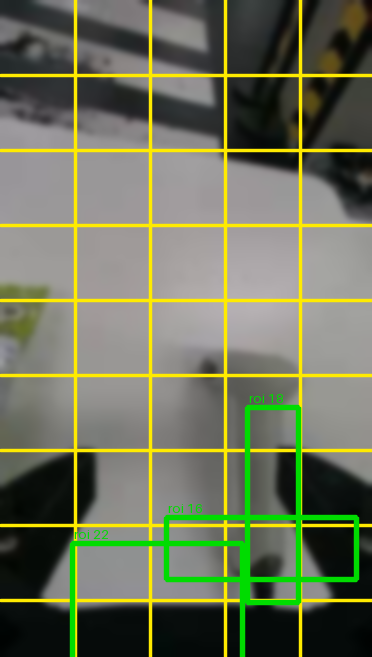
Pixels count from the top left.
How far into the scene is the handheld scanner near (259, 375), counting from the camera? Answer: About 9.3 inches.
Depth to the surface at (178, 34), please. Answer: About 97.1 inches.
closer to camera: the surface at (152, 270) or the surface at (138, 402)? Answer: The surface at (138, 402).
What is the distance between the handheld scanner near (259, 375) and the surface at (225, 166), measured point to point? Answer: About 13.8 inches.
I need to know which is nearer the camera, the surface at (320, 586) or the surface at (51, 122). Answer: The surface at (320, 586).
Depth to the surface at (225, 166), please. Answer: About 18.6 inches.
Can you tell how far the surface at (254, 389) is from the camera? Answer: About 9.2 inches.
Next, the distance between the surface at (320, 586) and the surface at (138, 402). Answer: About 7.4 inches.
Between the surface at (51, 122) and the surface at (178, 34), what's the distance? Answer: About 61.7 inches.
